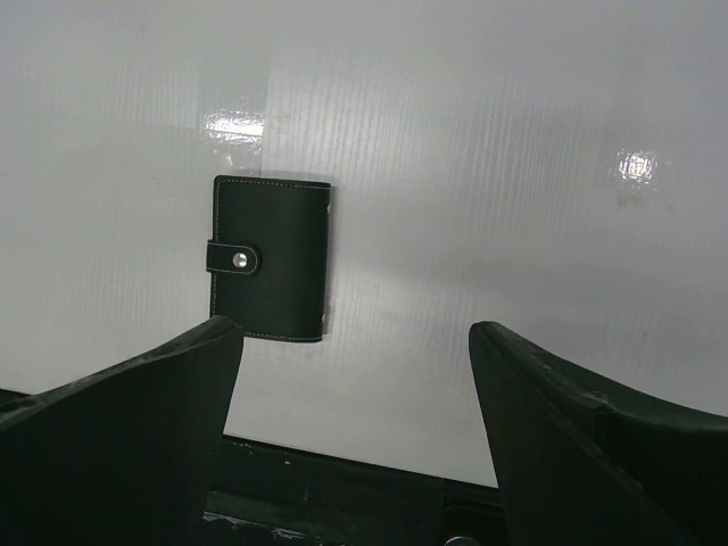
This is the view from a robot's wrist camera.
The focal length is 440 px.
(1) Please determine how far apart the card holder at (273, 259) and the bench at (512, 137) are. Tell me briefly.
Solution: Roughly 16.8 cm.
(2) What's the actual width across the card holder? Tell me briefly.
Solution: Best guess: 7.8 cm.
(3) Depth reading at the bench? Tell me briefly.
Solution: 27.4 cm, roughly.
